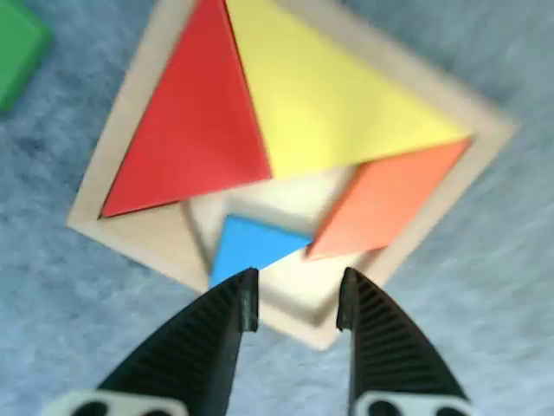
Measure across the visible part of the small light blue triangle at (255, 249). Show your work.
Real size ≈ 2.3 cm
Endpoints: (245, 217), (262, 269)
Apparent size = √((262 − 245)² + (269 − 217)²) = 55 px
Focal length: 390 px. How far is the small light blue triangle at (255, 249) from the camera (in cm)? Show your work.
Depth = focal length × real size / apparent size = 390 × 2.3 / 55 = 16.3 cm
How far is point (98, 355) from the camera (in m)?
0.20
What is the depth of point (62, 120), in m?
0.15
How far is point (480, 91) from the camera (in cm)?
13.4
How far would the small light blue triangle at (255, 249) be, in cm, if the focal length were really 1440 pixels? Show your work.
Depth = focal length × real size / apparent size = 1440 × 2.3 / 55 = 60.2 cm
